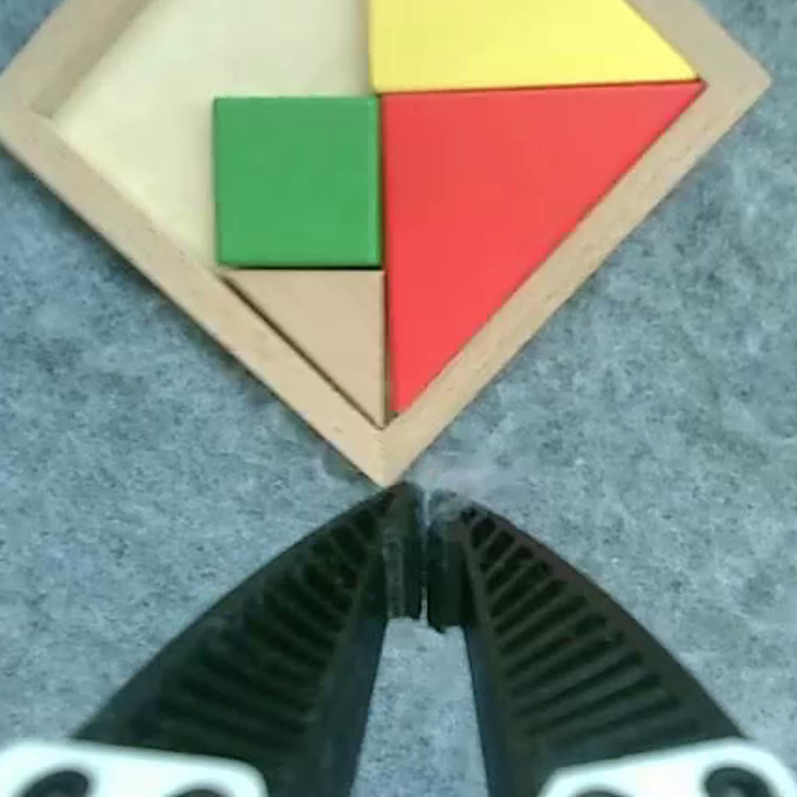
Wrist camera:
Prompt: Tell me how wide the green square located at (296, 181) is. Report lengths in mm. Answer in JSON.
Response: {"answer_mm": 35}

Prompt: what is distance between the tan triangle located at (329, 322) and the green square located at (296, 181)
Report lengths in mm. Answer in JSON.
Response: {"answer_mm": 31}

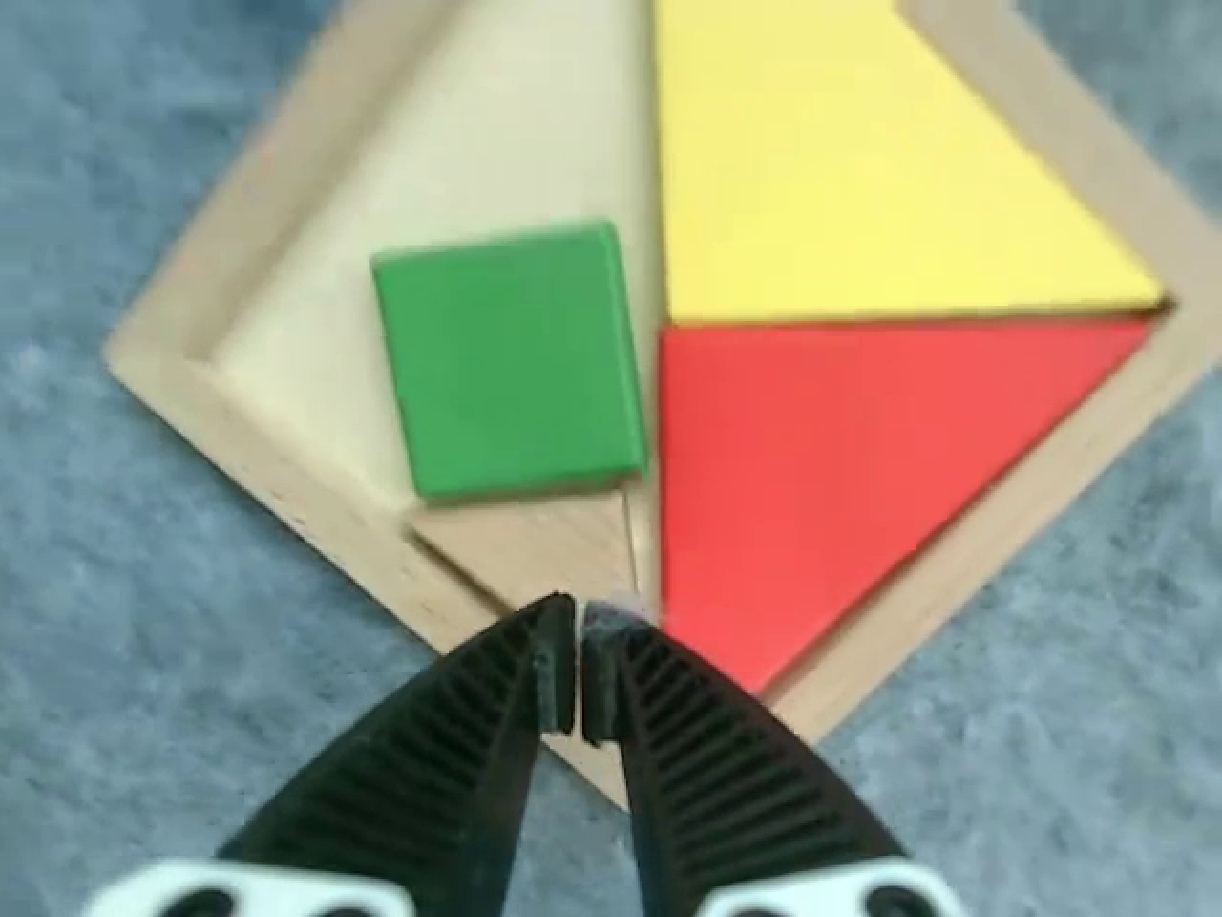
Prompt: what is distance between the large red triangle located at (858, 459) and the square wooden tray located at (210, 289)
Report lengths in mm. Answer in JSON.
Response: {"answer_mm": 98}

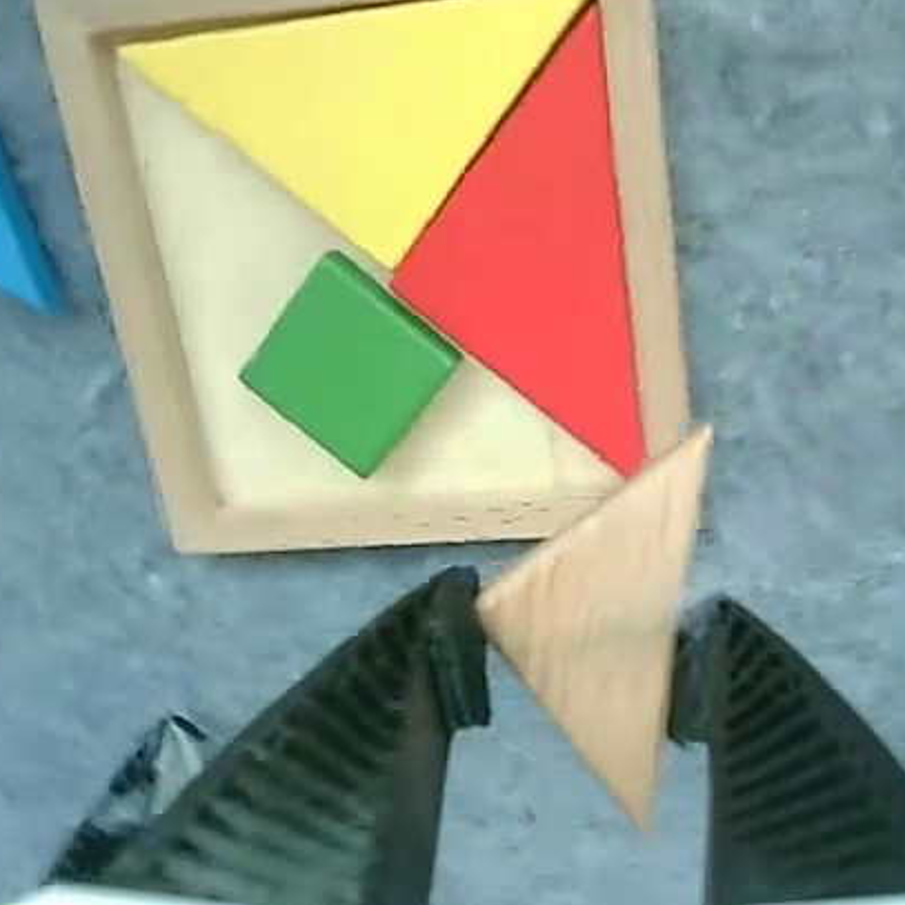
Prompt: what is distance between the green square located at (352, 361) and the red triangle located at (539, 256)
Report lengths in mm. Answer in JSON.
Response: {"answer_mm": 46}

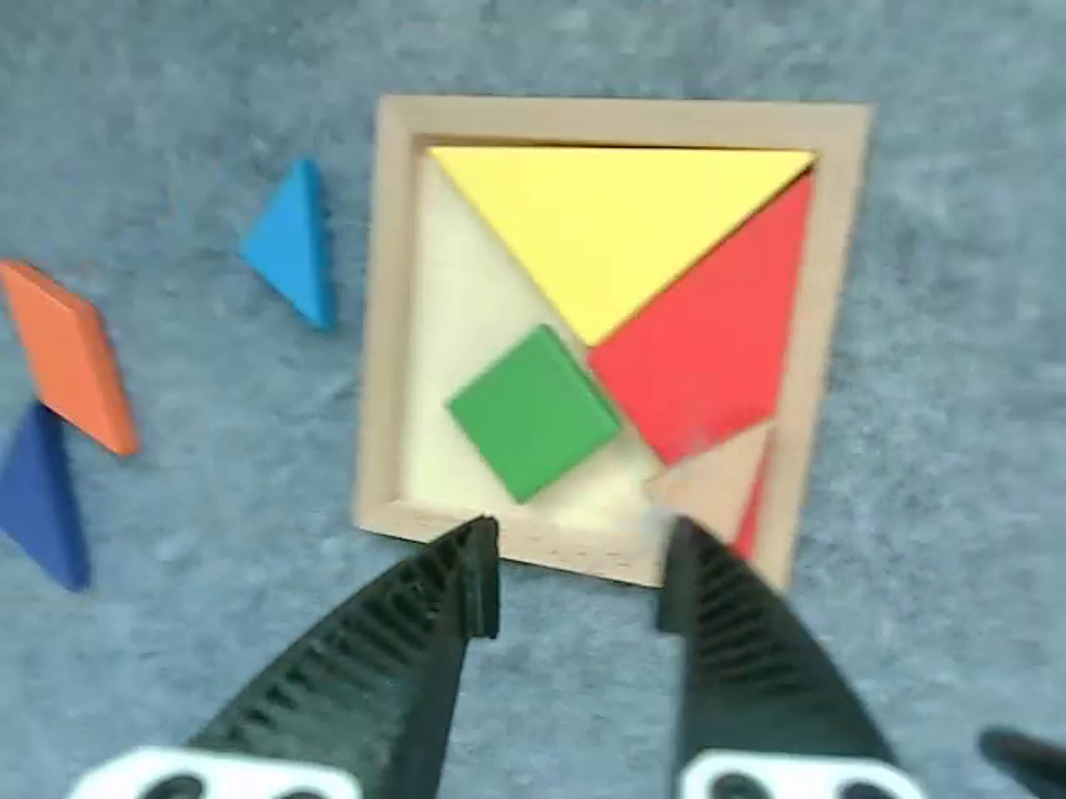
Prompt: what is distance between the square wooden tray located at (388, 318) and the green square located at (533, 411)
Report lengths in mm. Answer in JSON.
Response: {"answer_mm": 49}

